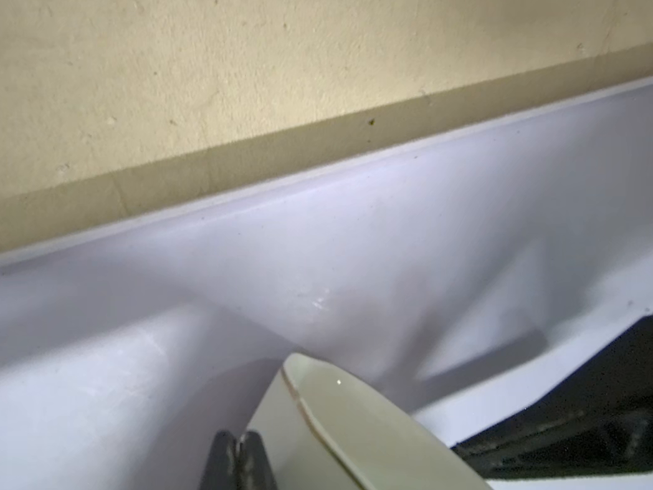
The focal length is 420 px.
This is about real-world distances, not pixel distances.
- Distance from pixel <321, 128> to pixel <319, 118>?
- Approximately 0.3 cm.
- How far does pixel <250, 7> sit from pixel <326, 72>?
- Approximately 3.0 cm.
- Find the depth of pixel <319, 118>.
- Approximately 13.5 cm.
- Which of these is closer to the viewer: pixel <326, 72> or pixel <598, 249>?
- Pixel <326, 72>.
- Camera distance of pixel <321, 128>?
- Approximately 13.6 cm.
- Which sits further from the lens, pixel <250, 7> or pixel <488, 289>?
- Pixel <488, 289>.
